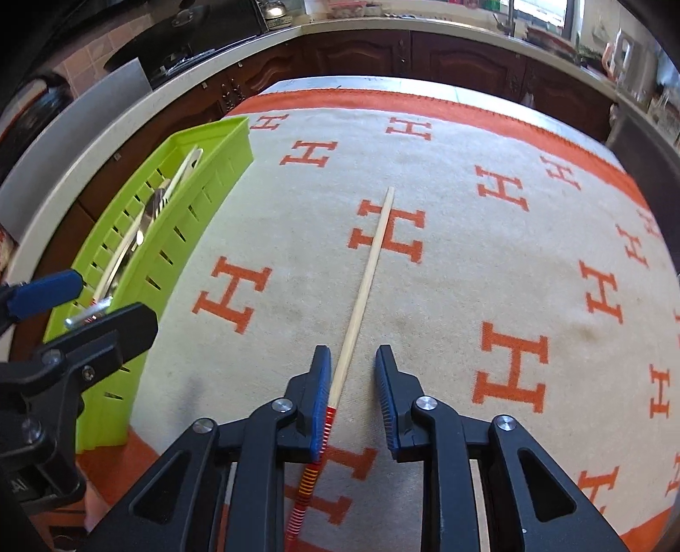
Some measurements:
Is the distance from the camera to the loose chopstick at (366, 280) greater than the distance to the surface at (422, 189)? Format: JSON

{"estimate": false}

Depth reading at the surface at (544, 325) (inches)? Format: JSON

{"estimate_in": 4.7}

How much distance separates the camera from the surface at (354, 356) (inches)? Format: JSON

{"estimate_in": 5.1}

Distance of the loose chopstick at (366, 280) relative to the surface at (422, 189) (inches)? Format: JSON

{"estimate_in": 3.6}

Give the depth of the surface at (224, 358) relative to the camera. (Unit: inches) Format: JSON

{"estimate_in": 5.3}

